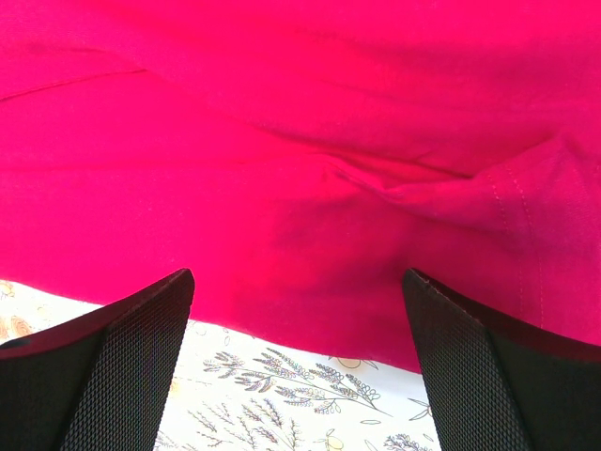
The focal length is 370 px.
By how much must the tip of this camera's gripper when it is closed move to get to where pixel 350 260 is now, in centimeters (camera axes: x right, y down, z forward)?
(2.3, -0.6, 0.9)

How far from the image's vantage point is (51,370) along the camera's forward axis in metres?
0.07

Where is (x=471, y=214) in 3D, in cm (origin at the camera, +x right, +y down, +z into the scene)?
(6.2, -0.5, 13.3)

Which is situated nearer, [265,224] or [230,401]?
[265,224]

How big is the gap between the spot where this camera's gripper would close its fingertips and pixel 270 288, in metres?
0.03

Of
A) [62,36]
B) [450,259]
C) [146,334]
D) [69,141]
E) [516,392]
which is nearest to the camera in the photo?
[516,392]

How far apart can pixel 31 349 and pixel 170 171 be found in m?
0.12

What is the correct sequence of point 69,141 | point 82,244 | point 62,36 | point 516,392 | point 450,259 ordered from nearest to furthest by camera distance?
point 516,392, point 450,259, point 62,36, point 69,141, point 82,244

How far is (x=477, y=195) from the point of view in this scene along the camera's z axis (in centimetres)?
13.0

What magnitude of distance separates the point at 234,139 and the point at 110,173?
7.8cm

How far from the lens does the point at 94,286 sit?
0.23 metres

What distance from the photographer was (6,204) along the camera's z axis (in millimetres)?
231

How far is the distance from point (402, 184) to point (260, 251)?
0.07 metres

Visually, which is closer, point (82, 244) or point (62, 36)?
point (62, 36)

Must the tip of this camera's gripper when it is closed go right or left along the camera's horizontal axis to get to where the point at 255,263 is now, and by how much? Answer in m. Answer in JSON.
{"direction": "left", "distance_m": 0.020}

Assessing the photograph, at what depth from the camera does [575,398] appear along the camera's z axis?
55 millimetres

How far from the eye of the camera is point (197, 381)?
231 millimetres

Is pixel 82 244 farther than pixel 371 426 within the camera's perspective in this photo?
Yes

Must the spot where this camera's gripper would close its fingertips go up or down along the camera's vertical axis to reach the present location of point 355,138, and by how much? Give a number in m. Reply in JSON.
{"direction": "up", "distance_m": 0.054}

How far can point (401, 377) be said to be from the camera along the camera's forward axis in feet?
0.56

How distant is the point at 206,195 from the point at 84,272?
4.36 inches

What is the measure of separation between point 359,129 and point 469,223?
5.4 centimetres

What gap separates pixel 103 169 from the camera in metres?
0.19

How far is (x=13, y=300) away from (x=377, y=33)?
0.32 metres

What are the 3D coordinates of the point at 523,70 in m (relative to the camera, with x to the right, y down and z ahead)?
(0.070, -0.050, 0.115)

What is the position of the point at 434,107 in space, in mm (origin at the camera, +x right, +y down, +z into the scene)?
(47, -43, 129)

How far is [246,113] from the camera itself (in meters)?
0.15
